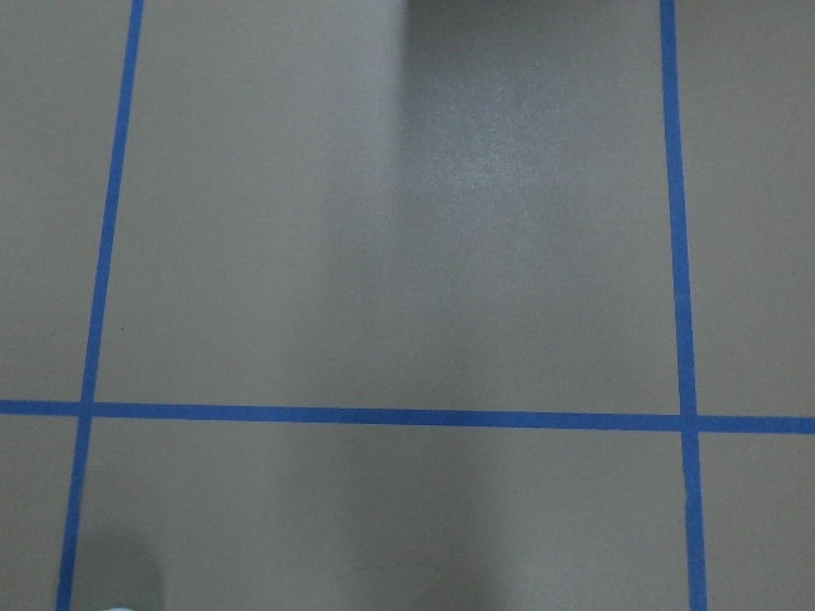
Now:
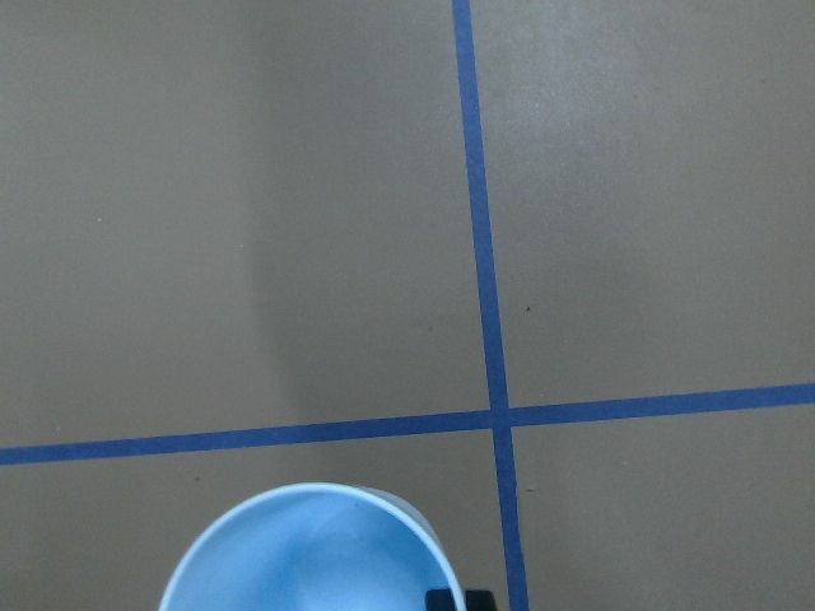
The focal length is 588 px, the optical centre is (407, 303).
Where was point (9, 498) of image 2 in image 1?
out of view
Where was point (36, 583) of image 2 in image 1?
out of view
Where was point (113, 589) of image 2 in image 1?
out of view
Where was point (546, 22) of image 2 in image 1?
[181, 114]
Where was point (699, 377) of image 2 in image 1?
[230, 392]
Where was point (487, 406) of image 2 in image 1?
[77, 398]
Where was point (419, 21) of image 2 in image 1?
[94, 101]
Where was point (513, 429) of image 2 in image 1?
[94, 418]
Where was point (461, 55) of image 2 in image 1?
[118, 130]
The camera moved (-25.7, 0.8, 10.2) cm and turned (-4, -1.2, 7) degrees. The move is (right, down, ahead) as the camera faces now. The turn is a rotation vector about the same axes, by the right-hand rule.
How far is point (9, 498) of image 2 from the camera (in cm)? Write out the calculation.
Match in image 1: out of view, so can't triangulate
Depth ≈ 35.6 cm
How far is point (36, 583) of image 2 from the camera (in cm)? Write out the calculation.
Match in image 1: out of view, so can't triangulate
Depth ≈ 34.9 cm
